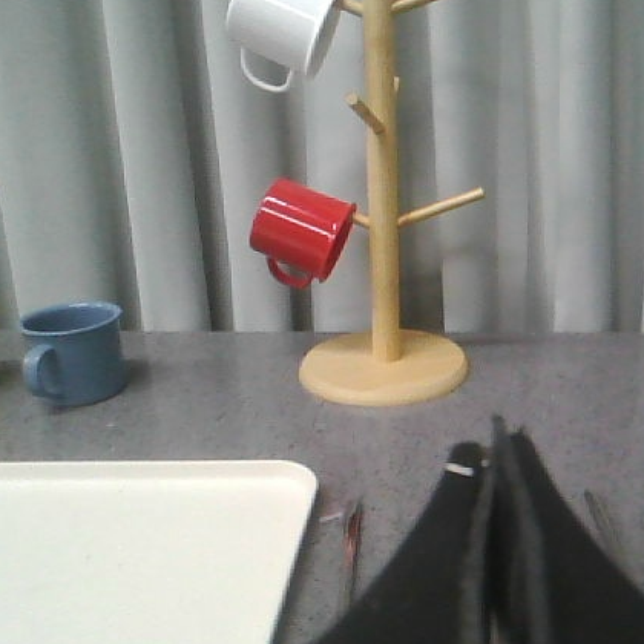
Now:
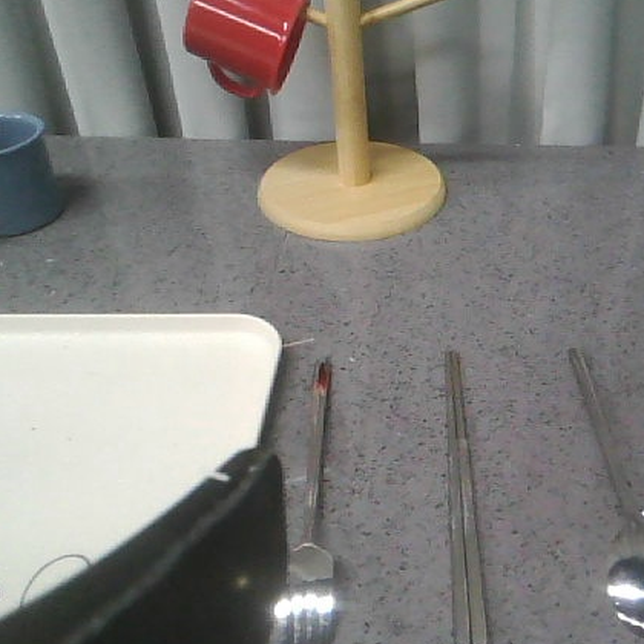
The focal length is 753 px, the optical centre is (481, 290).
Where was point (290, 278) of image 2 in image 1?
[326, 436]
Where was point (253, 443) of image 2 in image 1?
[289, 569]
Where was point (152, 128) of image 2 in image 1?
[207, 323]
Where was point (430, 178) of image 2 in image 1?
[454, 355]
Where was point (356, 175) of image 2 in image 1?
[388, 351]
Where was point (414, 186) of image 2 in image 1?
[440, 361]
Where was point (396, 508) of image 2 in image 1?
hidden
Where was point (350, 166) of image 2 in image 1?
[383, 344]
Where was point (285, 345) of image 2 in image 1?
[320, 489]
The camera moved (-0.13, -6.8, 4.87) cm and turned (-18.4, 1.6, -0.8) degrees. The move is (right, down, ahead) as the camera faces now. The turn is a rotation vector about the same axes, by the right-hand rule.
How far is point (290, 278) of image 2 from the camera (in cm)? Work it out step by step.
Same point in image 1: (326, 436)
Lens distortion: small
Corrected for the turn = (326, 436) rotated by (18.4, -1.6, 0.8) degrees = (305, 190)
Parallax in y = 190 − 278 = -88 px
Pixels from centre = 190 − 290 = -100 px
Depth = (focal length × move down − pixels from centre × move ahead) ÷ parallax = (753 × (-6.8) − (-100) × 4.87) ÷ (-88) = (-5120.4 − (-487)) ÷ (-88) = -4633.4 ÷ (-88) = 52.7 cm
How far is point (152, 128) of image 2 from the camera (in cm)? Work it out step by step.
Same point in image 1: (207, 323)
Lens distortion: small
Corrected for the turn = (207, 323) rotated by (18.4, -1.6, 0.8) degrees = (173, 70)
Parallax in y = 70 − 128 = -58 px
Pixels from centre = 70 − 290 = -220 px
Depth = (focal length × move down − pixels from centre × move ahead) ÷ parallax = (753 × (-6.8) − (-220) × 4.87) ÷ (-58) = (-5120.4 − (-1071.4)) ÷ (-58) = -4049 ÷ (-58) = 69.8 cm
